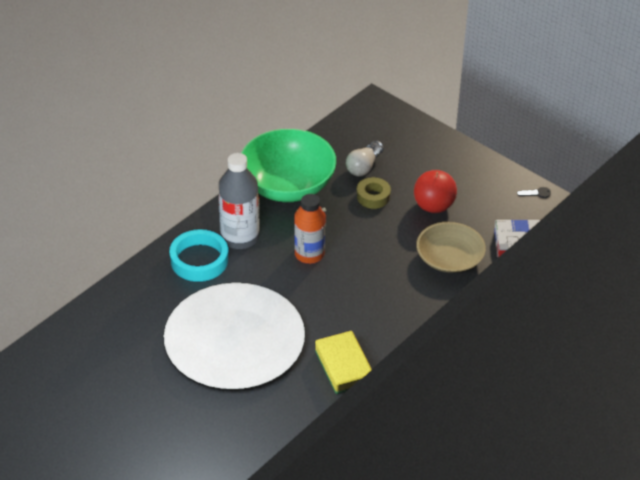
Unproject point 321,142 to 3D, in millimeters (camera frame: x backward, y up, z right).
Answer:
(-2589, 170, 3)

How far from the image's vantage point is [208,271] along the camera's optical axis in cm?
240.6

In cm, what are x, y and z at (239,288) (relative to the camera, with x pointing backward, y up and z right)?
(-238.7, -7.8, -12.9)

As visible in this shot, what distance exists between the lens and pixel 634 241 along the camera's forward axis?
2009 mm

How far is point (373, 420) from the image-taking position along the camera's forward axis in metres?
1.614

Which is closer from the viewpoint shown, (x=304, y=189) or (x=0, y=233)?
(x=304, y=189)

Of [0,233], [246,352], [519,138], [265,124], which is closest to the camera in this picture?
[246,352]

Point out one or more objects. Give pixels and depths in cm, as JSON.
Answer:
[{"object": "sponge", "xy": [342, 360], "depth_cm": 226.6}]

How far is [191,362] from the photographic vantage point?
7.480 feet

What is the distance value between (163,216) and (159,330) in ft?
4.865

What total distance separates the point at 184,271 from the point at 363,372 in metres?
0.359

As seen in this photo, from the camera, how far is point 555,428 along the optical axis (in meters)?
2.149

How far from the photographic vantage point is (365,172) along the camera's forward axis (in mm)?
2582

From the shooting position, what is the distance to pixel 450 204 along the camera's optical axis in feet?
8.235

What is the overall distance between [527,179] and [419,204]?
0.216 meters

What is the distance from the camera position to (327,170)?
8.438ft

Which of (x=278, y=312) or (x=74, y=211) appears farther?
(x=74, y=211)

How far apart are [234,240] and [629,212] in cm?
75.6
